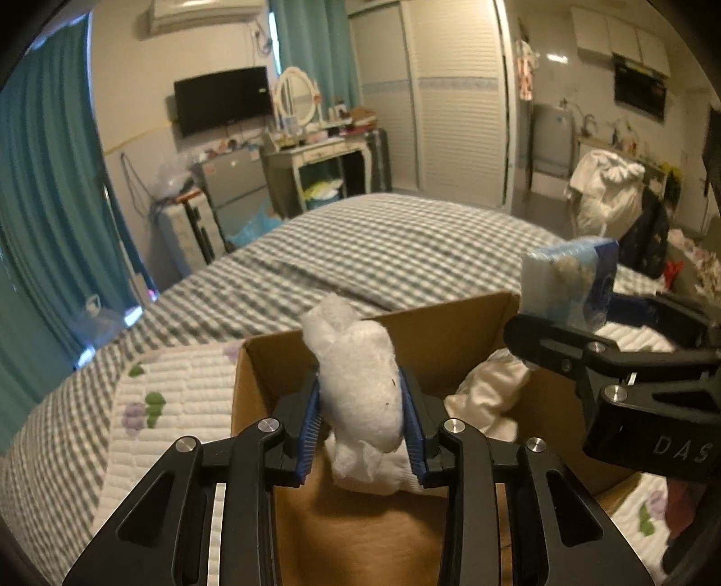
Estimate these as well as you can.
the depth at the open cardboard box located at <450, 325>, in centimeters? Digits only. 20.4
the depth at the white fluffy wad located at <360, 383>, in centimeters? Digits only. 9.7
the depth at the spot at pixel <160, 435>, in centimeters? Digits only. 20.5
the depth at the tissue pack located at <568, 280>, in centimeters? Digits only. 9.1
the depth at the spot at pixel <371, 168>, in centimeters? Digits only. 216.4
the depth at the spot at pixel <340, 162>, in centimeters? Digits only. 221.0
